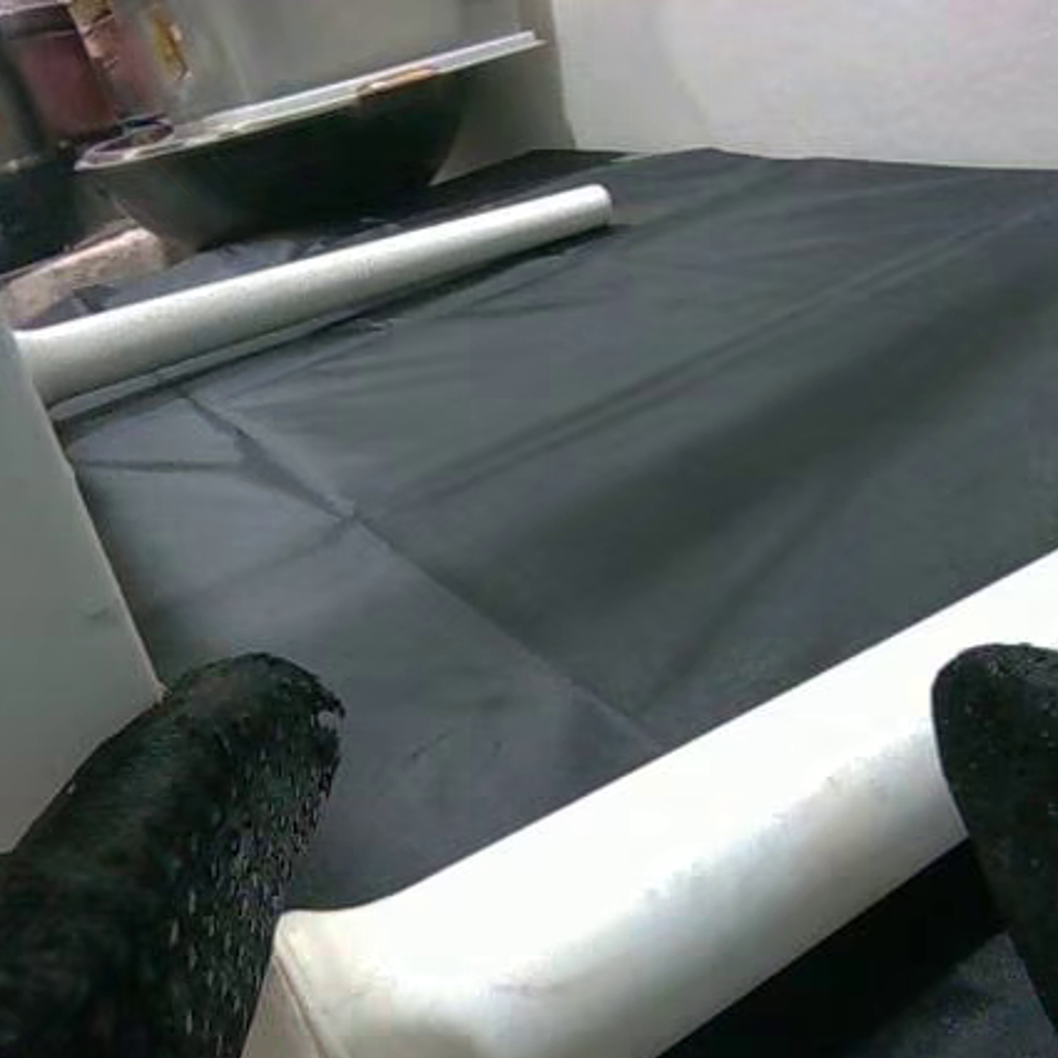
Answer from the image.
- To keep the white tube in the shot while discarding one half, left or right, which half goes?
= right
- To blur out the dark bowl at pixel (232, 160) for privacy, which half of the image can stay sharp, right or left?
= right
